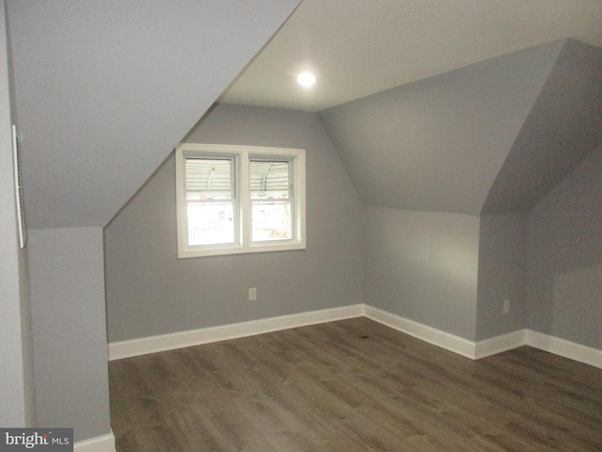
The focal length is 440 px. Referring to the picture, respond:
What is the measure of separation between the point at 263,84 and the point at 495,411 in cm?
300

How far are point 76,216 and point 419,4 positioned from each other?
199 centimetres

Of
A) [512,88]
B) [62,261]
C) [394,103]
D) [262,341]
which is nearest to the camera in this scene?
[62,261]

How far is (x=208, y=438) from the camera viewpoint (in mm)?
2781

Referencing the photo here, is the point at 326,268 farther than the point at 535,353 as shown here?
Yes

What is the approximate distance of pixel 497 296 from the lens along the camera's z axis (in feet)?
13.8

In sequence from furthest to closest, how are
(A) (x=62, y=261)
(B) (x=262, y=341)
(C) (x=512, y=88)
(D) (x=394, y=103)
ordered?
(B) (x=262, y=341) → (D) (x=394, y=103) → (C) (x=512, y=88) → (A) (x=62, y=261)

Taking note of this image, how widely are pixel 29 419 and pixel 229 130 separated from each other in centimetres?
327

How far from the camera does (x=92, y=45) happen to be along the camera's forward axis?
1497 millimetres

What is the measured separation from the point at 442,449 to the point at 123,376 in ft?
8.31

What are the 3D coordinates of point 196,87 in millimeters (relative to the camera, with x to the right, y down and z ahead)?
(-424, -561, 1781)

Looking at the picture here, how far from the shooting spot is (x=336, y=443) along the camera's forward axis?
2.72 m

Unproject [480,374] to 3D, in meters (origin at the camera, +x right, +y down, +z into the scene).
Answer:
(1.51, 1.25, 3.71)

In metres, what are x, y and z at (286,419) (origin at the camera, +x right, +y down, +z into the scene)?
(-0.10, 1.32, 3.01)

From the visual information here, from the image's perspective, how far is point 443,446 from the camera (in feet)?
8.80

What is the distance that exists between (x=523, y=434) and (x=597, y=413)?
0.69 m

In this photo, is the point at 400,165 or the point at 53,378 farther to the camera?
the point at 400,165

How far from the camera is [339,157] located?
5.05 m

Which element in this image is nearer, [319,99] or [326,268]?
[319,99]

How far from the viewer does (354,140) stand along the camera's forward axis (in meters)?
4.58

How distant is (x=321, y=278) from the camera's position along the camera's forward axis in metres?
5.07

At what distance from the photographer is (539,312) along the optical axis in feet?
14.2

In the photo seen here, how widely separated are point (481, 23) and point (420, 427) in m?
2.47
